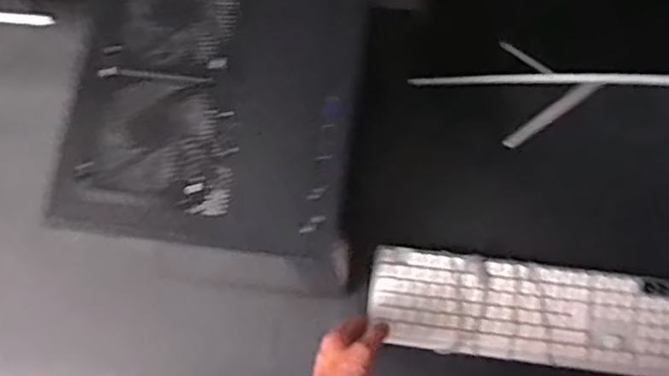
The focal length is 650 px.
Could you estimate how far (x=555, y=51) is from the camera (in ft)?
3.19

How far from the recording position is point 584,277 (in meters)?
0.87

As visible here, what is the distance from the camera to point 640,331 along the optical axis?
2.796ft

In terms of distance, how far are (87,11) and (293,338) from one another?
19.31 inches

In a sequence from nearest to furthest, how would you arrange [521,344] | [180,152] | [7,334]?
1. [180,152]
2. [521,344]
3. [7,334]

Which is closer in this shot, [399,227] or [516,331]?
[516,331]

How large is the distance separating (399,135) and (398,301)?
34.4 cm

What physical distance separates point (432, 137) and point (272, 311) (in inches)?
16.56

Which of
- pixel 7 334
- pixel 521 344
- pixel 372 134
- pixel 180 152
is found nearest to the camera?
pixel 180 152

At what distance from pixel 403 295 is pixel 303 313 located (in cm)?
13.6

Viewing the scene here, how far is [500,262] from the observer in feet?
2.88

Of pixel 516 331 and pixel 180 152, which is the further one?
pixel 516 331

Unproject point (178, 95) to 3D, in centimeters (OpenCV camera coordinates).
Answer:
(-14.9, -8.8, 63.7)

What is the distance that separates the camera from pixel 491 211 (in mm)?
1136

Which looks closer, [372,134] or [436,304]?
[436,304]

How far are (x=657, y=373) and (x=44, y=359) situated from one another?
84.4 centimetres

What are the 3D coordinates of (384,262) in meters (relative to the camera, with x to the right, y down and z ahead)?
(0.069, 0.103, 0.884)

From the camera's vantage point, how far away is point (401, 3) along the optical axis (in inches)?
40.06

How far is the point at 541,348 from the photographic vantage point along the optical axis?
2.789ft

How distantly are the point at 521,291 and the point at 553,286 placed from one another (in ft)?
0.15

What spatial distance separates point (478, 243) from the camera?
1151 mm

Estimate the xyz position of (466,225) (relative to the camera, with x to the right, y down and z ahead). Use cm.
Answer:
(23.7, 6.9, 115.2)

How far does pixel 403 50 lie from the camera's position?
1055 millimetres
